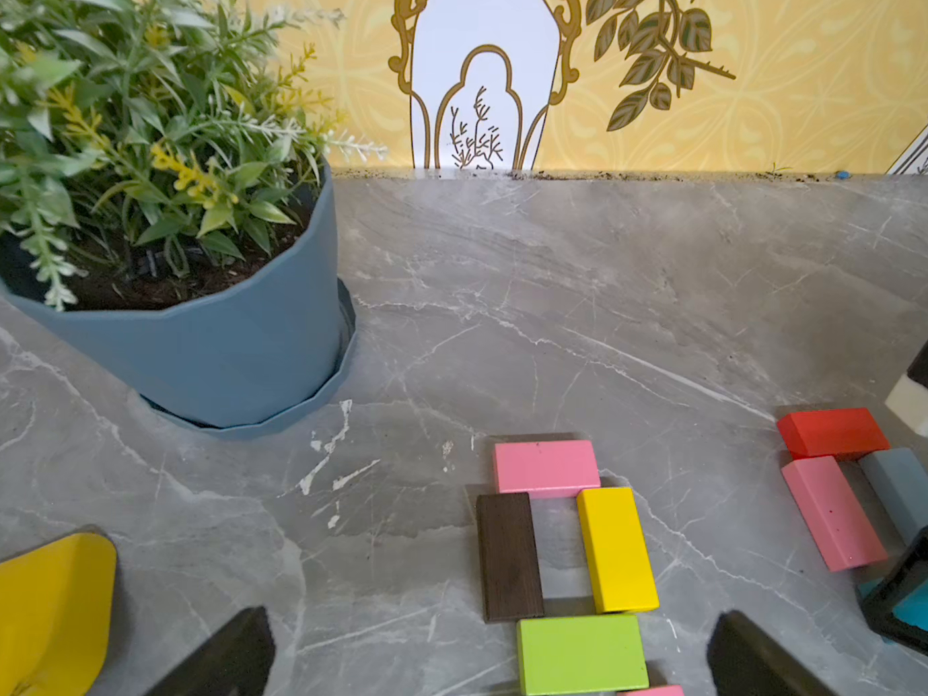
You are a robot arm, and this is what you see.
> Relative to my gripper, is the dark brown block located at (507,544) on the left or the right?
right
> Alignment to the green block located at (579,653), two components please: lateral and vertical. Round it.
2 in to the right / 5 in down
> Determine the axial distance between the fingertips and the red block located at (844,435). Round it.
7 in
> In the approach direction, what's the distance between the fingertips and the green block located at (579,653)? Round it.
3 in
> Say whether the yellow scoop toy located at (31,625) is less than 5 in from the pincer tips.
no
